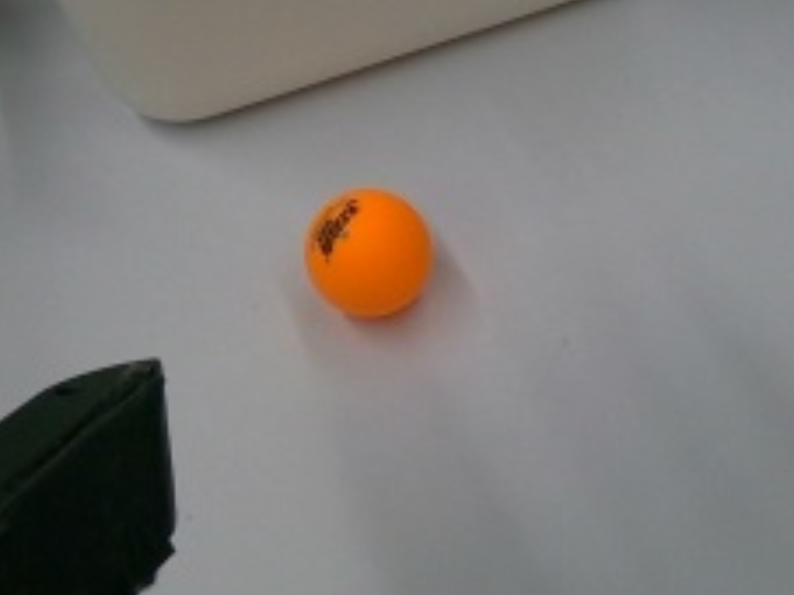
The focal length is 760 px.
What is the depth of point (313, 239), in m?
0.231
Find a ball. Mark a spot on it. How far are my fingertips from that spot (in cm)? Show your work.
Where the fingertips would meet: at (524, 373), depth ≈ 11.2 cm
Ball: at (369, 253), depth ≈ 22.8 cm
Ahead = object depth − fingertip depth = 22.8 − 11.2 = 11.6 cm
Right of the fingertips ≈ -3.7 cm
Down from the fingertips ≈ -2.9 cm
Total distance = √(ahead² + right² + down²) = √(11.6² + (-3.7)² + (-2.9)²) = 12.5 cm
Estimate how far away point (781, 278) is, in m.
0.261
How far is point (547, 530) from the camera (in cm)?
21.3
